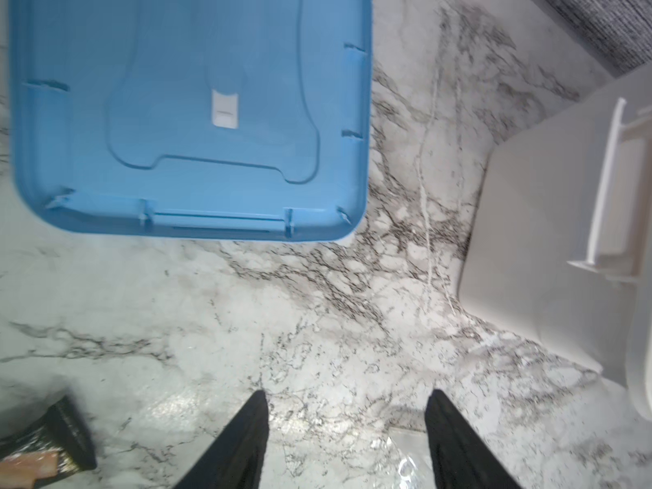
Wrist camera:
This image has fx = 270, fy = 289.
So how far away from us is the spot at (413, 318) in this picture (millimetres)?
It's about 285 mm away.
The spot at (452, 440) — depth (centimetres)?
6.8 cm from the camera.
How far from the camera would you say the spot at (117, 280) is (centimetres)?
I'd say 21.8 cm.
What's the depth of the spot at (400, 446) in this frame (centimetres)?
Estimated at 28.2 cm.
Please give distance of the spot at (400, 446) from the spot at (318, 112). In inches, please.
12.9 in
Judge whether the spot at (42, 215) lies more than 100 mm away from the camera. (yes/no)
yes
